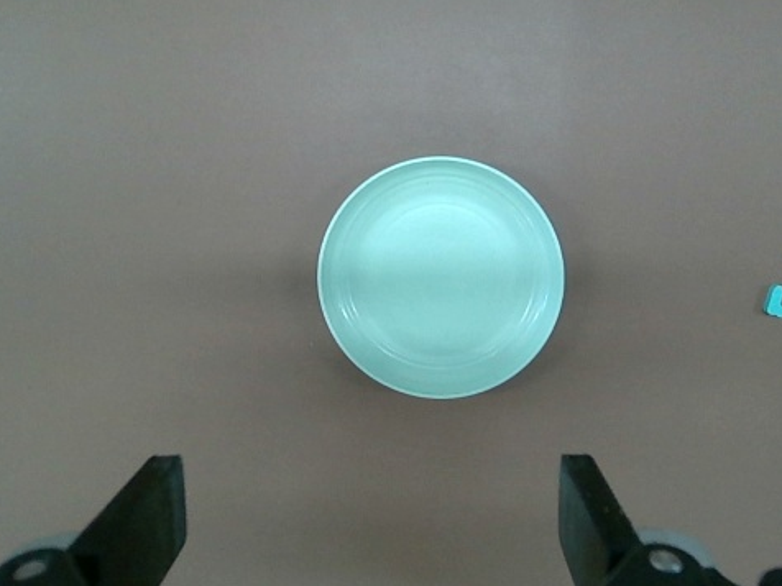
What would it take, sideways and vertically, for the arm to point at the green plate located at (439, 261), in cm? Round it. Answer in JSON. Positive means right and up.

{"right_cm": 3, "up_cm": 0}

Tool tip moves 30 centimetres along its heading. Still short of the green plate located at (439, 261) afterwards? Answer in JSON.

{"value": true}

